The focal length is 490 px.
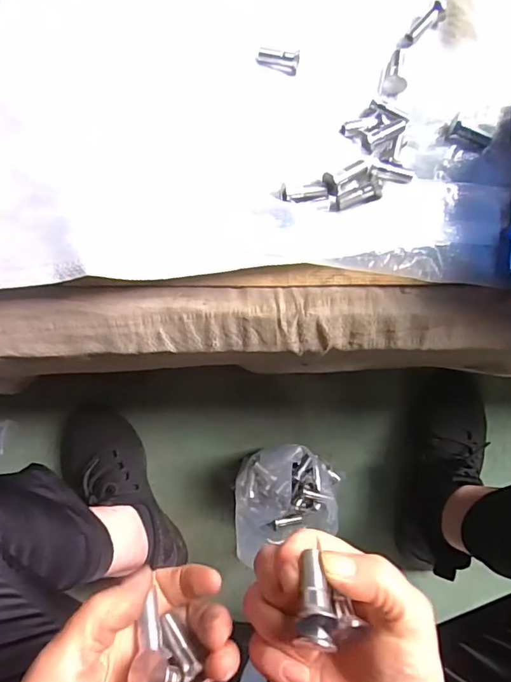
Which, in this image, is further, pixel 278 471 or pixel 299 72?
pixel 278 471

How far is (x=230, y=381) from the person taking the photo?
68.9 centimetres

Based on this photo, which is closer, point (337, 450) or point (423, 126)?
point (423, 126)

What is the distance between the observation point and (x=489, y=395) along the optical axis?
66.1cm

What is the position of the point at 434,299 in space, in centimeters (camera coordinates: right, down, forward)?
(13.9, -3.2, 38.1)

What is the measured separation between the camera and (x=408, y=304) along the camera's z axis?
1.260ft

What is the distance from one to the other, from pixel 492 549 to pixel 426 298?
0.251 m

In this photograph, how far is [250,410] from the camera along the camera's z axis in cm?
67.8

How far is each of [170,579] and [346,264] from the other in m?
0.239

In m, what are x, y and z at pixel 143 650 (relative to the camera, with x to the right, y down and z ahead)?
(-0.054, 0.151, 0.236)

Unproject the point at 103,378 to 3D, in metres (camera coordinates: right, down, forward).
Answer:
(-0.209, 0.051, 0.676)

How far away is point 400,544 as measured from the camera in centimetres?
60.5

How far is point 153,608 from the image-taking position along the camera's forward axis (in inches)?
9.64

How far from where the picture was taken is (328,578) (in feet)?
0.720

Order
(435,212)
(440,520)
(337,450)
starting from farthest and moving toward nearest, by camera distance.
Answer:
1. (337,450)
2. (440,520)
3. (435,212)

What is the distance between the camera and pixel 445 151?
40.1cm

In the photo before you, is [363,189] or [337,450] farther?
[337,450]

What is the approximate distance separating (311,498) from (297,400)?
0.135 metres

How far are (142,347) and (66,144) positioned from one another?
161 mm

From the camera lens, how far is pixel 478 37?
420 mm

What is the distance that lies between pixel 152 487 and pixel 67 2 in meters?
0.534

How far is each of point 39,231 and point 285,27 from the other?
0.885 ft

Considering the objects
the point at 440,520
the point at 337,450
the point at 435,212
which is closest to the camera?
the point at 435,212
